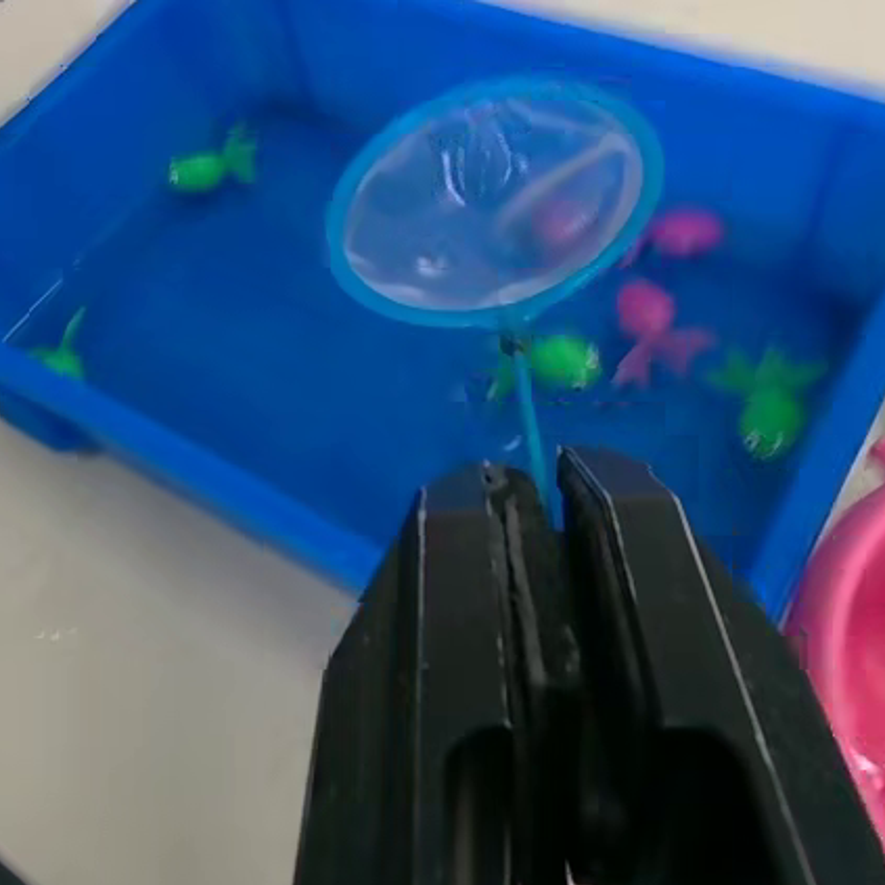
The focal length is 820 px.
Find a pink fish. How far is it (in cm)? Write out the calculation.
Pixel: (647, 308)
Endpoints: (624, 333), (712, 337)
Size in the image = √((712 - 624)² + (337 - 333)²) = 88 px
Real size ≈ 2.9 cm
Distance from the camera = focal length · real size / size in the image = 820 · 2.9 / 88 = 27.0 cm
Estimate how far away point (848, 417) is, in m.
0.191
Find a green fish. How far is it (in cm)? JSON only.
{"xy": [773, 419], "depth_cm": 25.1}
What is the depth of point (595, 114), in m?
0.195
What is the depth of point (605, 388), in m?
0.267
